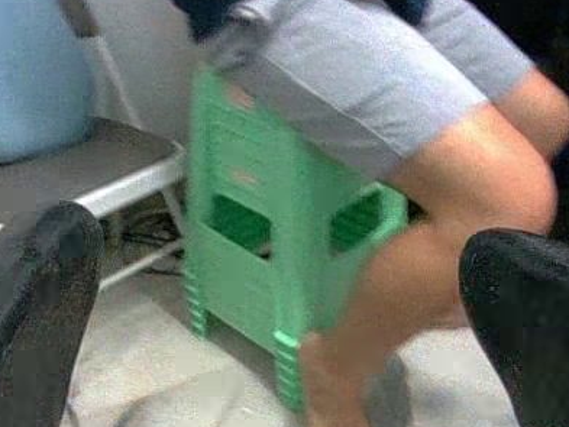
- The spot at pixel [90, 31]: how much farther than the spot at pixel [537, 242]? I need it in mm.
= 1004
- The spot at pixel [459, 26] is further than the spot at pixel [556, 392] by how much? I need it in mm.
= 814
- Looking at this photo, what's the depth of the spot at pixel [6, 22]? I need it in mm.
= 950
